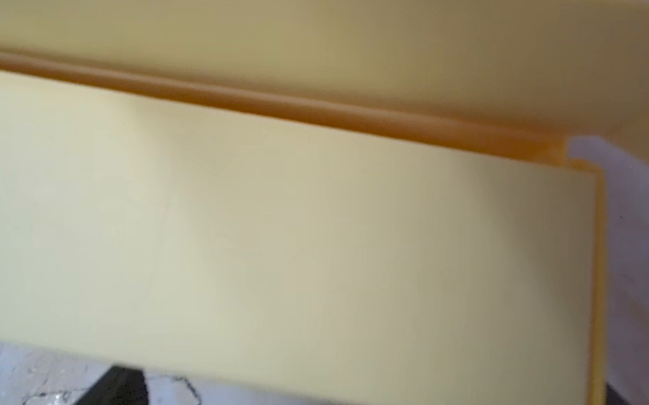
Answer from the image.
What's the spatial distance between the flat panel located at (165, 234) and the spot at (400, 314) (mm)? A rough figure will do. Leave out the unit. 38
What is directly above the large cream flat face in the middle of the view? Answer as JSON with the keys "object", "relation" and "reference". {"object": "pale yellow surface", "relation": "above", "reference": "cream flat face"}
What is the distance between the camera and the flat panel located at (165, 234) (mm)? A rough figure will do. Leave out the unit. 78
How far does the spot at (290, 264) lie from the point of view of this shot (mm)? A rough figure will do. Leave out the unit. 77
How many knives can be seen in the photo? None are visible
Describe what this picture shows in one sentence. A blurry close-up of a pale cream, flat-faced object with orange-yellow edges, with another pale yellow surface above it and a whitish surface with dark marks behind.
